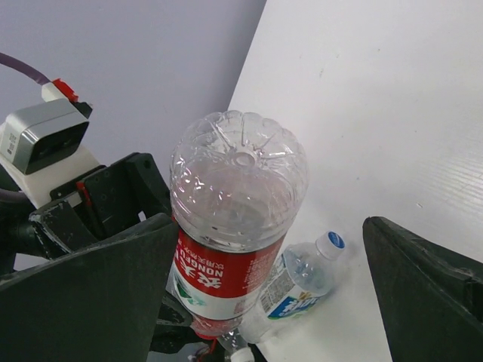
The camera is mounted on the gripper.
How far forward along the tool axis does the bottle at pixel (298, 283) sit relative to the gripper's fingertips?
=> approximately 7.0 cm
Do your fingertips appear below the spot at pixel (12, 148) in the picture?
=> yes
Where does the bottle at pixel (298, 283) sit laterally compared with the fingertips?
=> right: 2.9 cm
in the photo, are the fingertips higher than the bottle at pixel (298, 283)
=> yes
